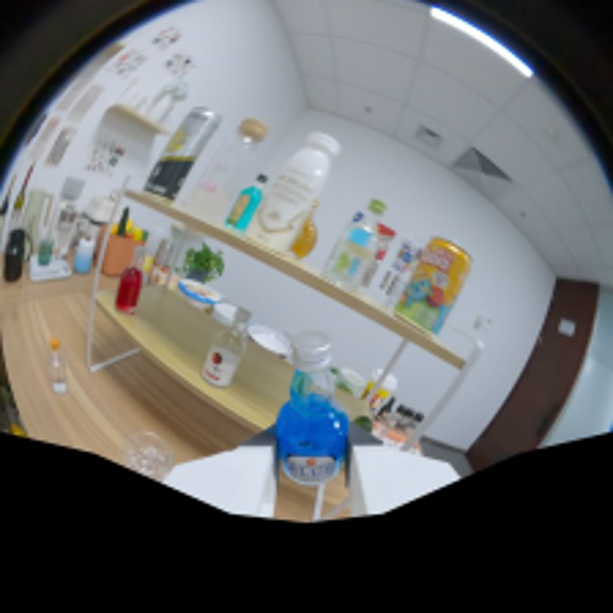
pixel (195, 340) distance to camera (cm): 33
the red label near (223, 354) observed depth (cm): 25
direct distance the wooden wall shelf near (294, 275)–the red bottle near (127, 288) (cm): 25
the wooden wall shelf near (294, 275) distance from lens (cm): 21
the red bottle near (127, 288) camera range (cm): 26
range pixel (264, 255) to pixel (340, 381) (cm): 55
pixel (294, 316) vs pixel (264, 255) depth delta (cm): 193
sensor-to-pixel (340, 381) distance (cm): 68
